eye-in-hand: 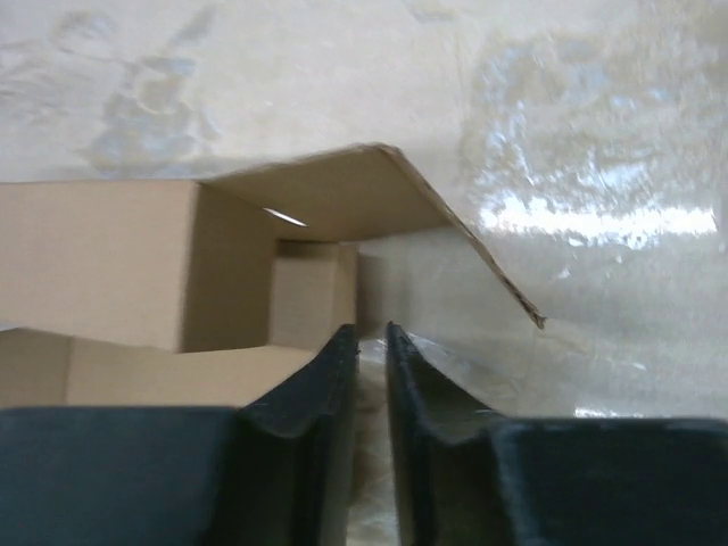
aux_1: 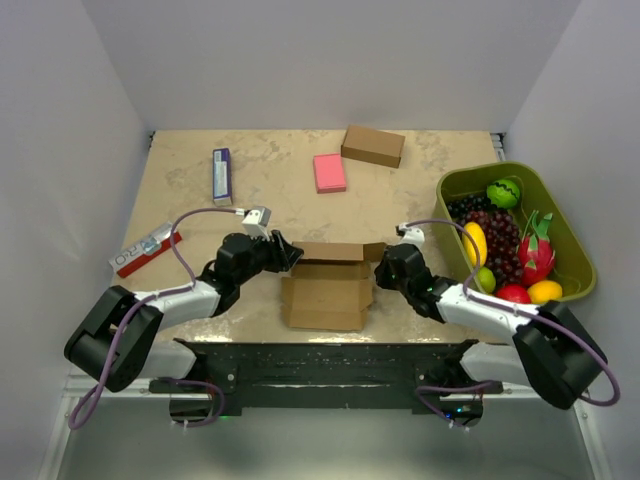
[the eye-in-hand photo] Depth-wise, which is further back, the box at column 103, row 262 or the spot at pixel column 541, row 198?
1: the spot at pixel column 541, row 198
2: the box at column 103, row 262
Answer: 1
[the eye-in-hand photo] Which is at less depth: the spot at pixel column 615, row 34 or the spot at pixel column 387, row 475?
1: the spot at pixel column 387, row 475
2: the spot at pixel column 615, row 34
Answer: 2
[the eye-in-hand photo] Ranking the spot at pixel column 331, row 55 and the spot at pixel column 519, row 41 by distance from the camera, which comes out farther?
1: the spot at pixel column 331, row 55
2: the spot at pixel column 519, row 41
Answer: 1
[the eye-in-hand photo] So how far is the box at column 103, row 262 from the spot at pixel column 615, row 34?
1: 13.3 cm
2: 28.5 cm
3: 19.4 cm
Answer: 3
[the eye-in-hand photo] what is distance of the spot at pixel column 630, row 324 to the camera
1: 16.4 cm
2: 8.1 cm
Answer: 1
